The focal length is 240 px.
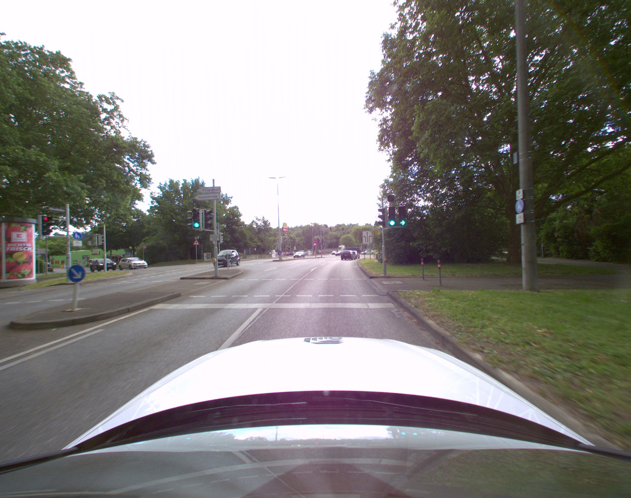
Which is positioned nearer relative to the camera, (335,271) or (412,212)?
(335,271)

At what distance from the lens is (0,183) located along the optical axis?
15160 mm

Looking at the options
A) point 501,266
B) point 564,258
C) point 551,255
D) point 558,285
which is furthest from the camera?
point 551,255

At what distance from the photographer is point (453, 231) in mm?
17606

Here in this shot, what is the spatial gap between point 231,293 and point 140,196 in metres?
27.6

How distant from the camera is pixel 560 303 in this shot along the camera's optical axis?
5.17 meters

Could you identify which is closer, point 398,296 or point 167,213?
point 398,296

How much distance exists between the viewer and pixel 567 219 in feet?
68.9

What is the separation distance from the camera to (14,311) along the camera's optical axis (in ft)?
21.0

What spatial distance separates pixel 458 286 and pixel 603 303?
3.53 meters

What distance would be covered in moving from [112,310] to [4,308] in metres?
4.38

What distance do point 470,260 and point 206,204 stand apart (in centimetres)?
4028

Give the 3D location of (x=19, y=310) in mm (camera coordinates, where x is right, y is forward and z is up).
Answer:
(-8232, 6467, -1709)

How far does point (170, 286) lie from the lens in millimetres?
9693

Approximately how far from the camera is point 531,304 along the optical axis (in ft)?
17.0

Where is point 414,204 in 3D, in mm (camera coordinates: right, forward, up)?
(8102, 20117, 3599)

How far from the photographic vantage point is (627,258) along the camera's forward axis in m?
16.4

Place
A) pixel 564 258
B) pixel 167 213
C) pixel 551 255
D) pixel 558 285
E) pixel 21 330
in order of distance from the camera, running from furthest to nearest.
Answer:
pixel 167 213 > pixel 551 255 > pixel 564 258 > pixel 558 285 > pixel 21 330

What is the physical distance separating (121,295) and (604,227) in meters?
28.0

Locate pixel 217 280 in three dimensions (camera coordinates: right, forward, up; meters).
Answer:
(-4.88, 11.25, -1.57)

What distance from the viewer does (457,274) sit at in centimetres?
1206

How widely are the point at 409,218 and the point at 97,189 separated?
25392 millimetres

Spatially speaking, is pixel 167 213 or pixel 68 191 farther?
pixel 167 213
